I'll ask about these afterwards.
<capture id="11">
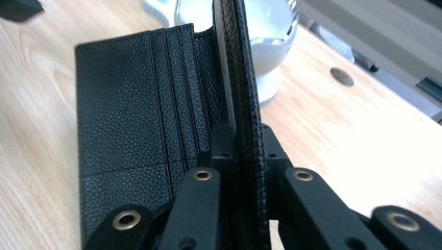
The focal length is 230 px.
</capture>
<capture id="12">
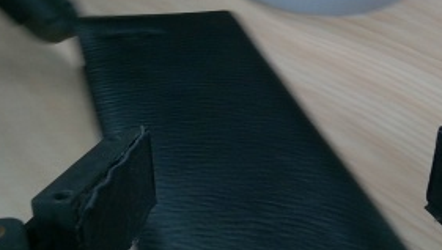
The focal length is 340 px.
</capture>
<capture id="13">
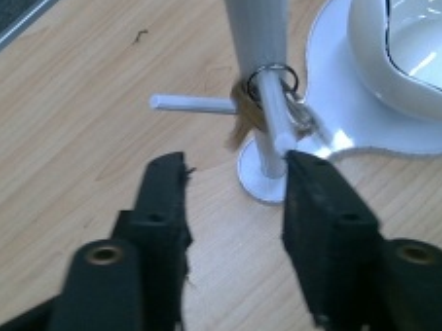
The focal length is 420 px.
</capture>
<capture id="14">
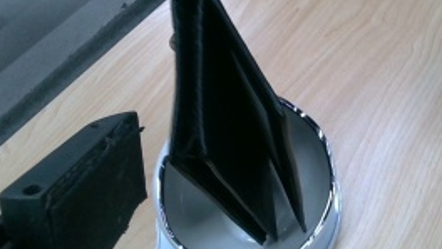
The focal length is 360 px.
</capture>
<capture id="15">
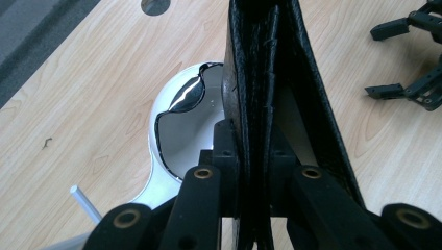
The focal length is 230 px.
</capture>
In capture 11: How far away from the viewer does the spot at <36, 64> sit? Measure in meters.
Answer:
Around 0.221 m.
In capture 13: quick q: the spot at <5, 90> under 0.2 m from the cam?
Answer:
Nope.
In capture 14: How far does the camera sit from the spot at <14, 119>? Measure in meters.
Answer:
Around 1.319 m.
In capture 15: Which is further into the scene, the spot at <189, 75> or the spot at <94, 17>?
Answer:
The spot at <94, 17>.
